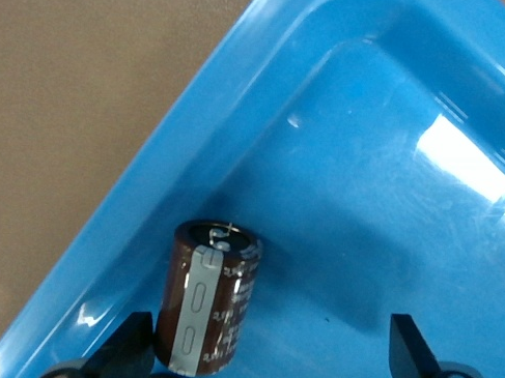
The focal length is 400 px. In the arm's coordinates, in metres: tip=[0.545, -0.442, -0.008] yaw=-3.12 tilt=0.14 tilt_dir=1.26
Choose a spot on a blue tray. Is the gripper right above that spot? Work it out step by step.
Blue tray: at (423, 168)
Where the gripper would land: (271, 335)
Offset right in the image ≈ 0.057 m
Offset up in the image ≈ 0.070 m
Image right, in the arm's axes = (cos(yaw), sin(yaw)) = (cos(-3.12), sin(-3.12)) = (-1.000, -0.022)
Image up, in the arm's axes = (-sin(yaw), cos(yaw)) = (0.022, -1.000)
Move = offset right × image right + offset up × image up = 0.057 × (-1.000, -0.022) + 0.070 × (0.022, -1.000) = (-0.055, -0.071) m
Goal = tip + move = (0.545, -0.442) + (-0.055, -0.071) = (0.490, -0.513) m
Length of the move = √((-0.055)² + (-0.071)²) = 0.090 m
Lined up (within 0.02 m)? 0.090 ≥ 0.02, so no
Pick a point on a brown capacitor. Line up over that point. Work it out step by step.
Brown capacitor: at (216, 256)
Where the gripper would land: (271, 335)
Offset right in the image ≈ -0.012 m
Offset up in the image ≈ 0.048 m
Image right, in the arm's axes = (cos(yaw), sin(yaw)) = (cos(-3.12), sin(-3.12)) = (-1.000, -0.022)
Image up, in the arm's axes = (-sin(yaw), cos(yaw)) = (0.022, -1.000)
Move = offset right × image right + offset up × image up = -0.012 × (-1.000, -0.022) + 0.048 × (0.022, -1.000) = (0.013, -0.048) m
Goal = tip + move = (0.545, -0.442) + (0.013, -0.048) = (0.558, -0.490) m
Length of the move = √(0.013² + (-0.048)²) = 0.050 m
Lined up to begin with (within 0.02 m)? 0.050 ≥ 0.02, so no
